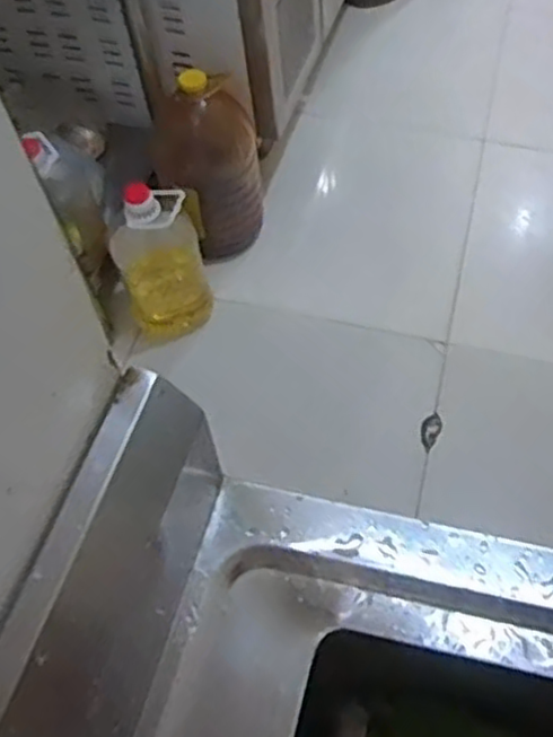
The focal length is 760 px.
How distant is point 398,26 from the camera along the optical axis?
6.759 ft

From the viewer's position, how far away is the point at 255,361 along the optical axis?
142.8 cm

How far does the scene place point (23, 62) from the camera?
5.024ft

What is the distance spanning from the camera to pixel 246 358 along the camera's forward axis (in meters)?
1.426

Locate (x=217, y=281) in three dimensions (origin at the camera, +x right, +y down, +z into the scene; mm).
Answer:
(-117, -178, 1541)

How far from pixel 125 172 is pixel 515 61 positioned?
1.173 metres

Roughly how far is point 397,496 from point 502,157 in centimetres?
93.8

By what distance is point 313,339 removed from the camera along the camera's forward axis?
144.7 centimetres

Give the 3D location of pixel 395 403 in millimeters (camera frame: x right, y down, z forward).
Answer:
(220, 61, 1402)

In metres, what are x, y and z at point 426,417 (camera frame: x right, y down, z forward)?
(0.272, 0.085, 1.383)

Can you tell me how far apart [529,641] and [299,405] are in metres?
0.951

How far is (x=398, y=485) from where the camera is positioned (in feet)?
4.382

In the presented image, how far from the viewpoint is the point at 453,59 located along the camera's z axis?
2.082 m

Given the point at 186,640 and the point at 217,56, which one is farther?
the point at 217,56

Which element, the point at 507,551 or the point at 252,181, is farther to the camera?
the point at 252,181

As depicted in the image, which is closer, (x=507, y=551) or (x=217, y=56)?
(x=507, y=551)

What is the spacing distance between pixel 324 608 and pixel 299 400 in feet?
3.020

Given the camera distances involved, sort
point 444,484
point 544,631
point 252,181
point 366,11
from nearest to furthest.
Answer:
point 544,631 < point 444,484 < point 252,181 < point 366,11

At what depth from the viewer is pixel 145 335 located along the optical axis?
1.486m

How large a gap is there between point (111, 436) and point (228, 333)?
1.004m

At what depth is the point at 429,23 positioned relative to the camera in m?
2.051

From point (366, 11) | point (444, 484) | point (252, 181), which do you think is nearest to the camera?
point (444, 484)

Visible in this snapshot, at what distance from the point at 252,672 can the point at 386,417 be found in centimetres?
94.0
